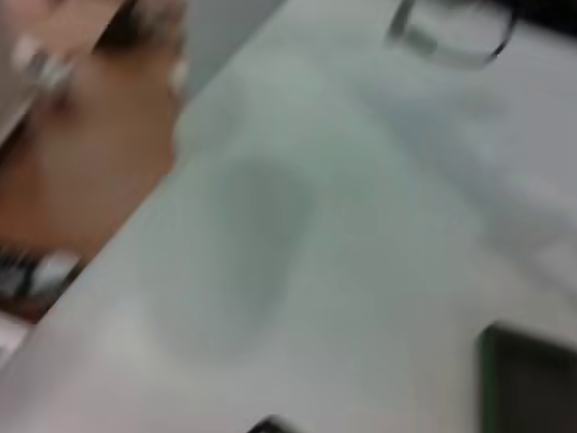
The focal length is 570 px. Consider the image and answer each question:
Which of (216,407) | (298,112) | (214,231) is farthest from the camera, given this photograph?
(298,112)

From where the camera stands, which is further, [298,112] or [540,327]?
[298,112]

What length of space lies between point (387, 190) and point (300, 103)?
10.6cm

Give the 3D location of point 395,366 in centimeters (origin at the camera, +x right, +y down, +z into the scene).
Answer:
(5.7, 8.1, 30.3)

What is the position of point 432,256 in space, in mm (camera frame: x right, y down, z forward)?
(93, 26, 365)

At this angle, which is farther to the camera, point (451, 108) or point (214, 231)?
point (451, 108)

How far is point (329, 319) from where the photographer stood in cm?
31.4

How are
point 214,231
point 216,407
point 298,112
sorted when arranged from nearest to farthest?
point 216,407 < point 214,231 < point 298,112

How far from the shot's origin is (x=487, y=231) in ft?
1.293

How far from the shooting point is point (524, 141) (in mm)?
486

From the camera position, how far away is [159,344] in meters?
0.286

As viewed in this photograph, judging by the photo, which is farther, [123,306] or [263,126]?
[263,126]

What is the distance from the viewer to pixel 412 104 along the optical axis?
486 millimetres

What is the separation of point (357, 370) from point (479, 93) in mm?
332

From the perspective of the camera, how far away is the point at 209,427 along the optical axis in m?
0.264

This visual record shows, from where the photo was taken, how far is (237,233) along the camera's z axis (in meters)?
0.343

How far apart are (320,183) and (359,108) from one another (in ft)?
0.347

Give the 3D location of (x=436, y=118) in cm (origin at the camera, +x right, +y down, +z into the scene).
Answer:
(12.5, -8.3, 47.9)

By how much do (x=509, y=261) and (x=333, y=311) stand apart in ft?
0.449

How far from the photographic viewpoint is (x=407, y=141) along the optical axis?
0.446m

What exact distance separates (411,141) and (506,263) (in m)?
0.124

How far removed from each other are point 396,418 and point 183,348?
11.3 centimetres

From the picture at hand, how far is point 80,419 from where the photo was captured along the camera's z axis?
0.255 m
